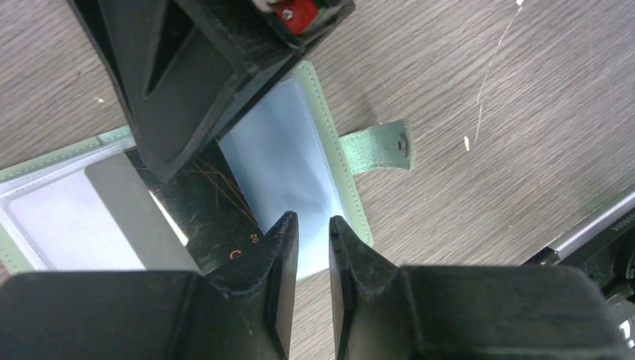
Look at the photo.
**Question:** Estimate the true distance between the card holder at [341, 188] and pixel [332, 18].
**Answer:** about 3.6 inches

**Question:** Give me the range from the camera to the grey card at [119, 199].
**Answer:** about 5.9 inches

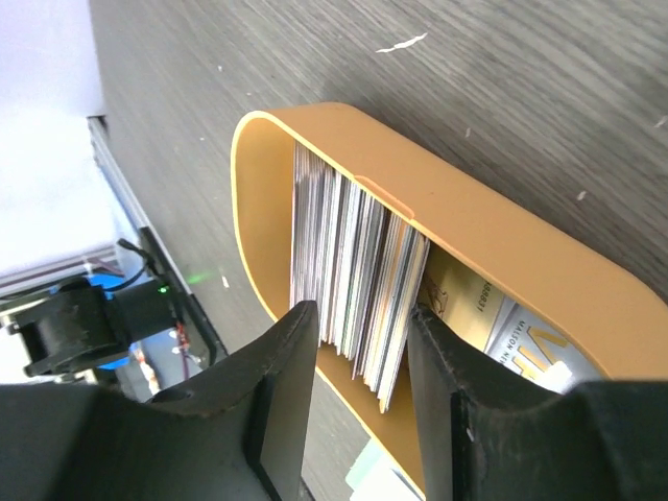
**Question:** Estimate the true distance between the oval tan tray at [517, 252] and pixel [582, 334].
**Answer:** about 1.0 inches

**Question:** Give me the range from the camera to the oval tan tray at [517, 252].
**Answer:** about 4.4 inches

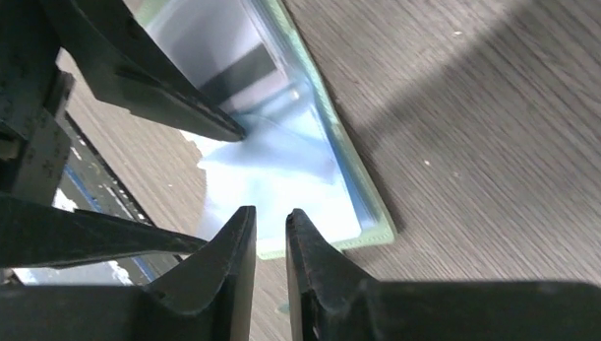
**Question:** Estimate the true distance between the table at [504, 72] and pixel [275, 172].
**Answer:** about 4.4 inches

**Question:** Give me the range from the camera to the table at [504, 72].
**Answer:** about 5.5 inches

